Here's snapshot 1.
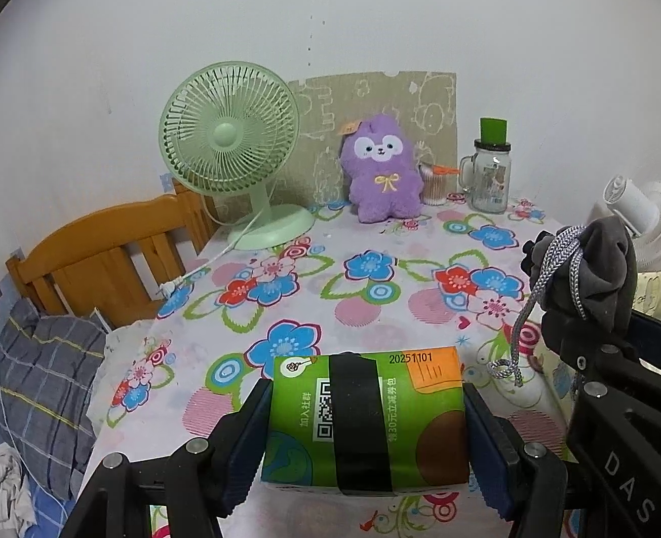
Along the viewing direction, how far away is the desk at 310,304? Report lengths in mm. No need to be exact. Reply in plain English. That's 388 millimetres.
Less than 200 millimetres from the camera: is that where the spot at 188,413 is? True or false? false
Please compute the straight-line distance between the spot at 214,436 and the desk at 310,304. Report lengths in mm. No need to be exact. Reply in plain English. Roughly 310 millimetres in a straight line.
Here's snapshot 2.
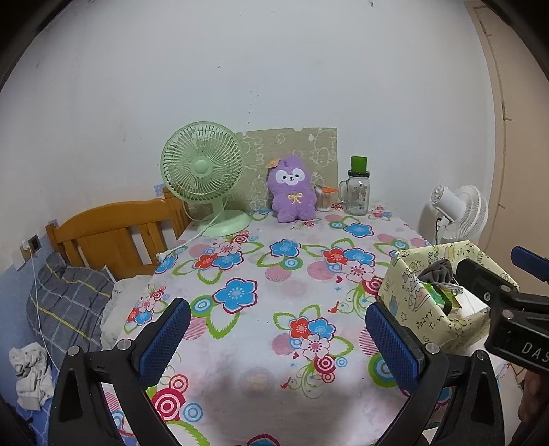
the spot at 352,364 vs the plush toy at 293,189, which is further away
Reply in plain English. The plush toy at 293,189.
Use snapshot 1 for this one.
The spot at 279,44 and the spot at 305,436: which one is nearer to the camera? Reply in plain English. The spot at 305,436, by the look of it.
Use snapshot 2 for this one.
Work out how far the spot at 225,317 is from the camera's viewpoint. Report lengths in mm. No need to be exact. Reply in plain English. Its depth is about 329 millimetres.
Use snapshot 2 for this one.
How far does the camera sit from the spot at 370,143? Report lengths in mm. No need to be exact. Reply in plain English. The spot at 370,143 sits about 684 millimetres away.
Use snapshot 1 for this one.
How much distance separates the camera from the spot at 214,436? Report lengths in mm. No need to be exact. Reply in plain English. Close to 78 millimetres.
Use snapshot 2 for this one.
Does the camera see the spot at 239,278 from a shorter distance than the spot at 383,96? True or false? true
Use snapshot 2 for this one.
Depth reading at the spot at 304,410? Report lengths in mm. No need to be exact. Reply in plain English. The spot at 304,410 sits about 184 millimetres away.
